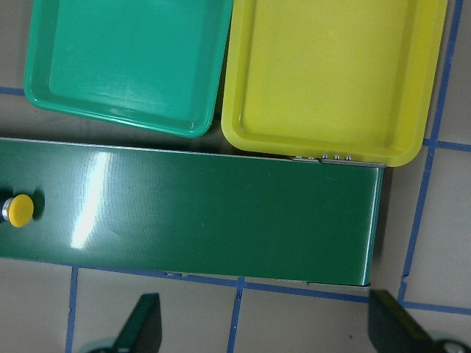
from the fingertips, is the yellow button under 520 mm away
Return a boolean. True
